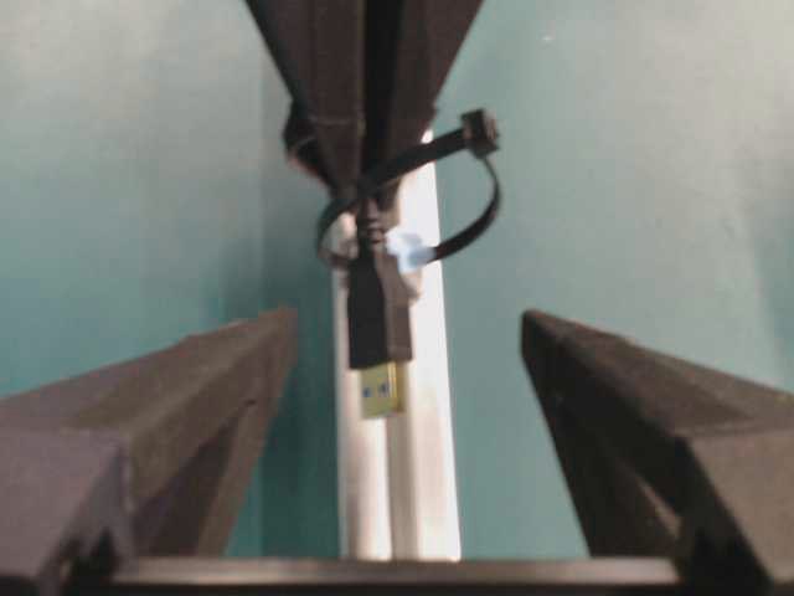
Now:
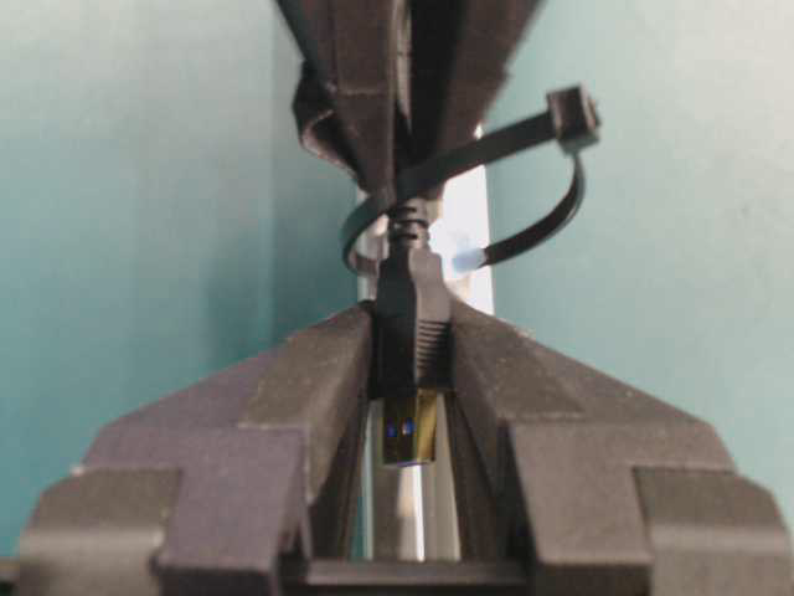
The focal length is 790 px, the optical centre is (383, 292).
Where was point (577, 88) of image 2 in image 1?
[482, 112]
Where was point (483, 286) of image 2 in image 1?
[433, 277]
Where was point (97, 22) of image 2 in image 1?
[115, 75]
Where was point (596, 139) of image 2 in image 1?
[497, 147]
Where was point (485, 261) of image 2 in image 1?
[434, 257]
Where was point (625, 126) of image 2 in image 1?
[557, 156]
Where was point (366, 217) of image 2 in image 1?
[334, 213]
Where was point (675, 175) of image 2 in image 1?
[599, 196]
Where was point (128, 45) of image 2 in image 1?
[141, 93]
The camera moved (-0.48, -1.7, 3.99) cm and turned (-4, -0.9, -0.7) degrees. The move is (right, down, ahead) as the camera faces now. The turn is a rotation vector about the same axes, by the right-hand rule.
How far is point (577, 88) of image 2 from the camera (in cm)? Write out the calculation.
Match in image 1: (482, 112)
Lens distortion: small
With the camera's turn undone = (482, 112) rotated by (4, 0.9, 0.7) degrees = (499, 54)
Parallax in x = 499 - 577 = -78 px
Pixels from centre = 499 - 383 = 116 px
Depth = (focal length * move right - pixels from centre * move ahead) / parallax = (790 * (-0.48) - 116 * 3.99) / (-78) = (-379.2 - 462.84) / (-78) = -842.04 / (-78) = 10.8 cm
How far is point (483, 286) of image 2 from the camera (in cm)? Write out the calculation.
Match in image 1: (433, 277)
Lens distortion: small
With the camera's turn undone = (433, 277) rotated by (4, 0.9, 0.7) degrees = (446, 222)
Parallax in y = 222 - 286 = -64 px
Pixels from centre = 222 - 292 = -70 px
Depth = (focal length * move down - pixels from centre * move ahead) / parallax = (790 * (-1.7) - (-70) * 3.99) / (-64) = (-1343 - (-279.3)) / (-64) = -1063.7 / (-64) = 16.6 cm
